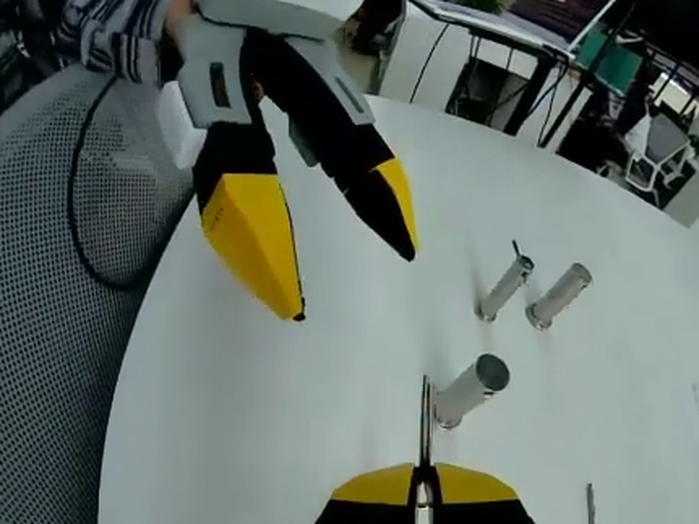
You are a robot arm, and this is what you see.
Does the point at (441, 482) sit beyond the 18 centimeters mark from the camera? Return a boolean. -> False
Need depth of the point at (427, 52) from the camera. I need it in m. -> 1.668 meters
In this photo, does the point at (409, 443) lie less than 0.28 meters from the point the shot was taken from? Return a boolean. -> True
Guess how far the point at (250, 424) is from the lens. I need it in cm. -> 17.2 centimeters
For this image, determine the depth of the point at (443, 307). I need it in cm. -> 24.8 centimeters
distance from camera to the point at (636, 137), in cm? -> 159.1 centimeters
